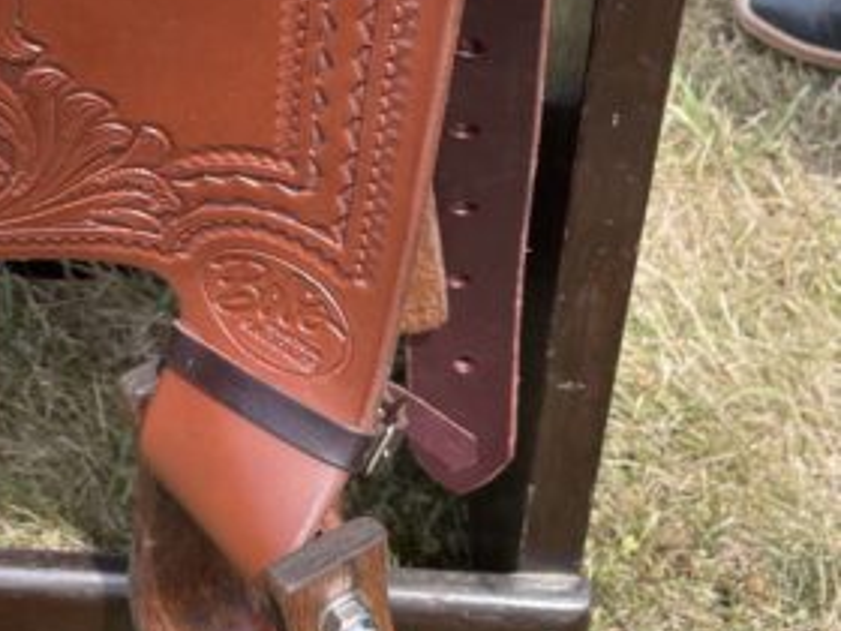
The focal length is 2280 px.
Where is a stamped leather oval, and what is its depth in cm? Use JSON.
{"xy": [277, 310], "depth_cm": 64.4}
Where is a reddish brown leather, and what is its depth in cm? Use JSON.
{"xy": [506, 34], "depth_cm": 66.1}
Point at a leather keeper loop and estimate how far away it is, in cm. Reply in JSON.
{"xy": [268, 407], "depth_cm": 64.4}
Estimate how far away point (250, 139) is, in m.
0.63
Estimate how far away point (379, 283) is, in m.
0.63
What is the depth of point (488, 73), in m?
0.67
